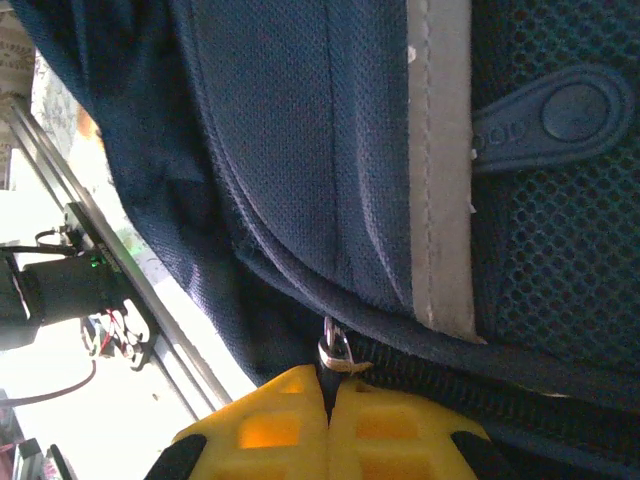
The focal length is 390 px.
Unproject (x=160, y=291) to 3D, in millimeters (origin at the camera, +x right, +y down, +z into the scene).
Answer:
(-143, 45, 341)

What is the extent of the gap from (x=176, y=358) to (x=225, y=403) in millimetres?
70

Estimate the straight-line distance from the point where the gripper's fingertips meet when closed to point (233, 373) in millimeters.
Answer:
216

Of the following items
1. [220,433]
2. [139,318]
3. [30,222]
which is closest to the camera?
[220,433]

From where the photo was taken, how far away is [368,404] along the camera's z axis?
0.072 metres

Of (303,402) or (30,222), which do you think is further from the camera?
(30,222)

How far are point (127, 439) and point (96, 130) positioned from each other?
332 millimetres

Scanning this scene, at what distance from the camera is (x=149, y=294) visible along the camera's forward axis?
0.359 m

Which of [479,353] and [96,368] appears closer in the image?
[479,353]

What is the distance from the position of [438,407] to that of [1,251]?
40.9cm

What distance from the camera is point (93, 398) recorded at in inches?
18.82

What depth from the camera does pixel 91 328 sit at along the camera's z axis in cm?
42.7

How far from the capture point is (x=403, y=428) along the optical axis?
2.74 inches

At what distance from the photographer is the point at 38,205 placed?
50.5 cm

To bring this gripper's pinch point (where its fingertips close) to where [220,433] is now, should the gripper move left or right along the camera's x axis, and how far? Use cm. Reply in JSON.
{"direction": "left", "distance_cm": 1.8}

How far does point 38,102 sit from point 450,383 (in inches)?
22.23

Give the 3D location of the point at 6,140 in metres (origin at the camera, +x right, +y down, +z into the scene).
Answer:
(-0.449, -0.141, 0.548)

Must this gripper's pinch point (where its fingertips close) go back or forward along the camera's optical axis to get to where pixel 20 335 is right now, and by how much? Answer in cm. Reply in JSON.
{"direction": "forward", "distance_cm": 22.6}

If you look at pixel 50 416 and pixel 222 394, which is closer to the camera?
pixel 222 394

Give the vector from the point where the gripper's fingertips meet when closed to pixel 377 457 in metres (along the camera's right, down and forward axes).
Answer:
(0.007, -0.003, -0.035)

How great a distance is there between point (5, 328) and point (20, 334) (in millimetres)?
14

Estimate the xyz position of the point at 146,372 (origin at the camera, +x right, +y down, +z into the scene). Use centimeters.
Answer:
(-17.2, 12.9, 37.7)

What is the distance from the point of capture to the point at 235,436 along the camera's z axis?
2.51 inches

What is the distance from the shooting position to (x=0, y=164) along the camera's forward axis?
1.851ft

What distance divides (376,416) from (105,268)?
38.6 centimetres

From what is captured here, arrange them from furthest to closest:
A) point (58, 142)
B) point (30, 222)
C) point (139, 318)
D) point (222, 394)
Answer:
point (30, 222) > point (58, 142) > point (139, 318) > point (222, 394)

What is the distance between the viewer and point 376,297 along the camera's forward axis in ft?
0.258
